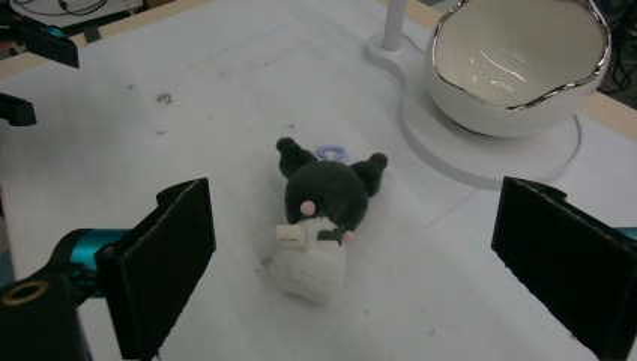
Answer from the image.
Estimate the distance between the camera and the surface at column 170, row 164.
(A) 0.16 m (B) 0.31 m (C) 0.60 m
(B) 0.31 m
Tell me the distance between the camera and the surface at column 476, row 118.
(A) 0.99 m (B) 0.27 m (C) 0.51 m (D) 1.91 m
(B) 0.27 m
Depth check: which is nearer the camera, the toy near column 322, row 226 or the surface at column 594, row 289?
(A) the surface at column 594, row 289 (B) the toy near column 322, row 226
(A) the surface at column 594, row 289
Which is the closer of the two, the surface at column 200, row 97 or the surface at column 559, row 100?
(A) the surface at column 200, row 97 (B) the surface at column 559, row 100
(B) the surface at column 559, row 100
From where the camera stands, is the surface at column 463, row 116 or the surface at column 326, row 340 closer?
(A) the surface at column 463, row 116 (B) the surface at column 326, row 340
(B) the surface at column 326, row 340
